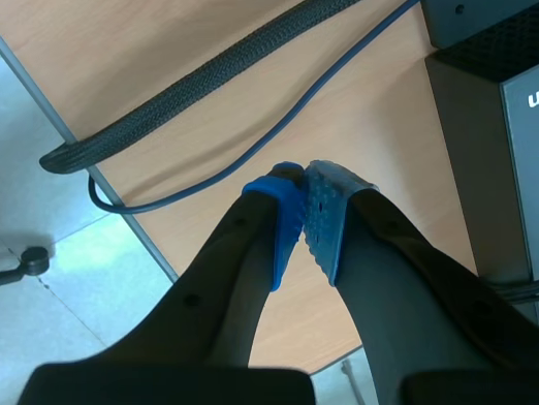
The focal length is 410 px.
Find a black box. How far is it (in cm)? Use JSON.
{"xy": [513, 87], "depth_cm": 21.0}
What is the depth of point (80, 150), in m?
0.242
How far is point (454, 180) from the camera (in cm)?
32.2
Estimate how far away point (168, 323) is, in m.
0.064
